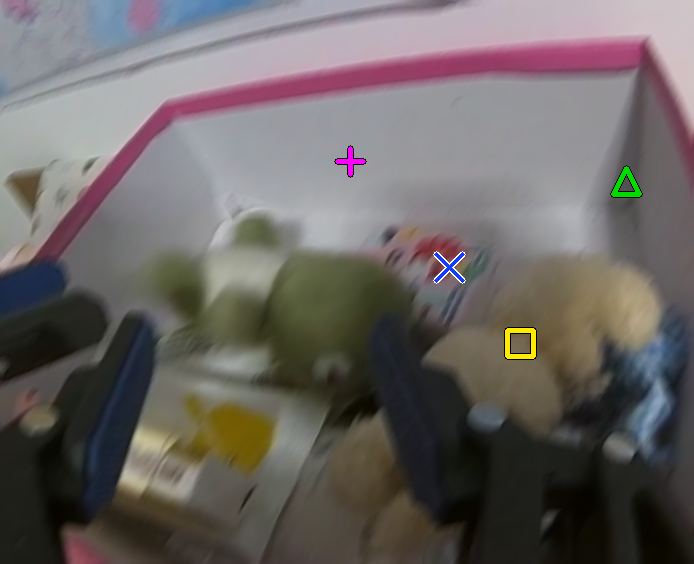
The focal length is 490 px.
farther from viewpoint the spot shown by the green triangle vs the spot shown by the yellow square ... spot shown by the green triangle
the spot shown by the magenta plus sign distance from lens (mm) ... 282
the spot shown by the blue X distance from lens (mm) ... 233
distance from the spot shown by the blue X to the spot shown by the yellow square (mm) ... 97
